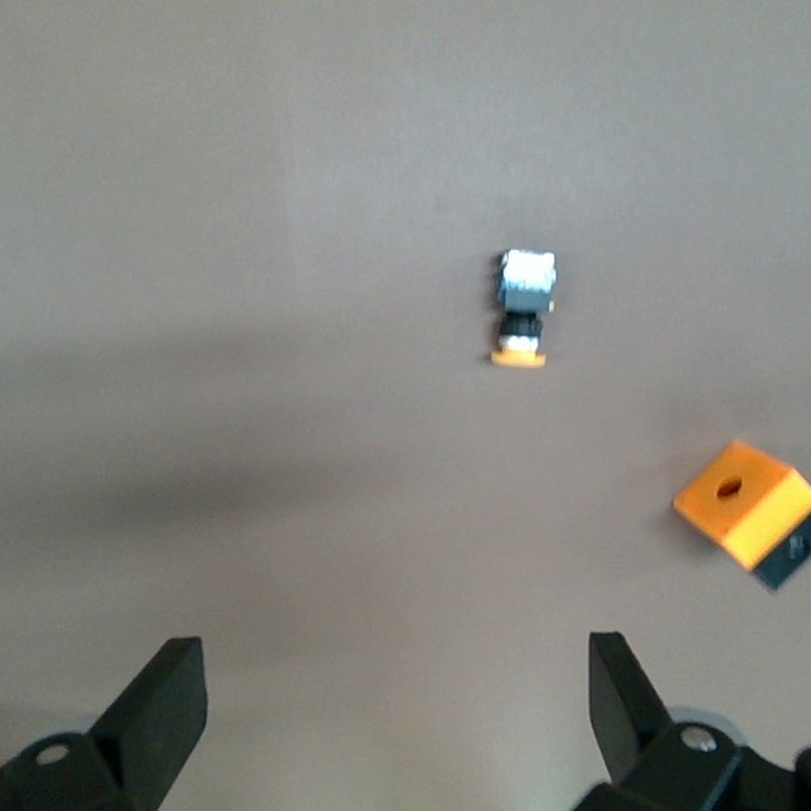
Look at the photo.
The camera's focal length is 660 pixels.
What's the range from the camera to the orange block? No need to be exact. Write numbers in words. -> forty-seven centimetres
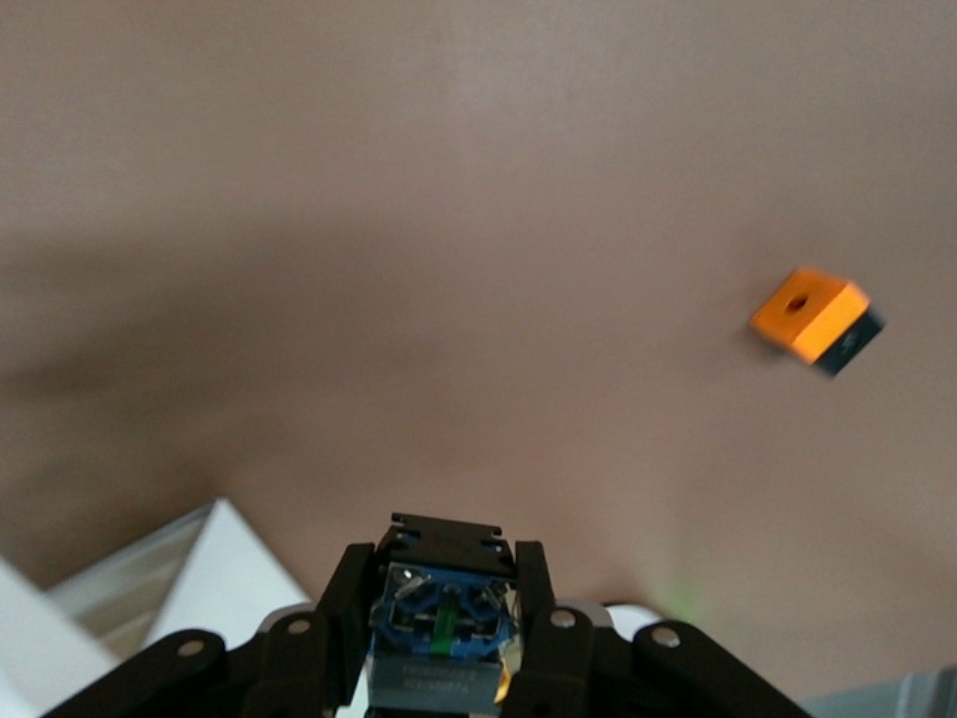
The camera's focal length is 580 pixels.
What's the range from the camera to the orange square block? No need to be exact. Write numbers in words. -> fifty-four centimetres
